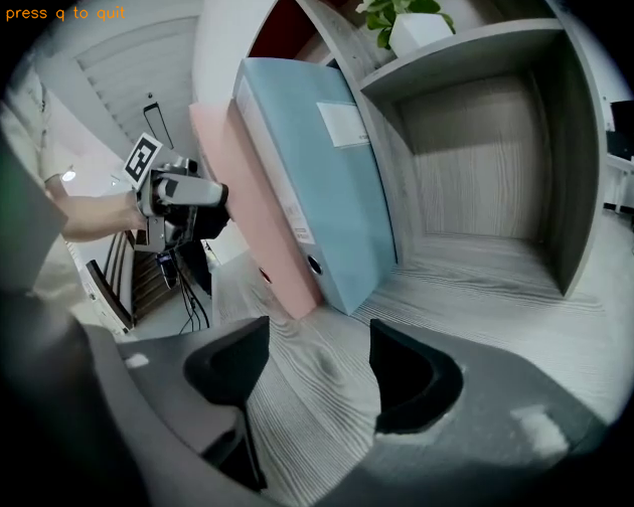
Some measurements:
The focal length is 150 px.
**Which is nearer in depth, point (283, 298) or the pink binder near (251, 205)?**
the pink binder near (251, 205)

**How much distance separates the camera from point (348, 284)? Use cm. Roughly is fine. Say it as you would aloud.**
nineteen centimetres

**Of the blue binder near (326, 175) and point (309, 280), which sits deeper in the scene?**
point (309, 280)

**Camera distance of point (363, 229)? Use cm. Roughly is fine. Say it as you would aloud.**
eighteen centimetres

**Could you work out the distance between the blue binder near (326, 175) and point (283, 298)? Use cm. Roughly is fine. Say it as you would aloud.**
seventeen centimetres

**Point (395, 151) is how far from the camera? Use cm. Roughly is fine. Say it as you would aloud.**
eighteen centimetres

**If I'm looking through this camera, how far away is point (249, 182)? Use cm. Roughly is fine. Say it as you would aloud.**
fifteen centimetres

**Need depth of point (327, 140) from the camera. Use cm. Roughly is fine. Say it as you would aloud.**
fourteen centimetres

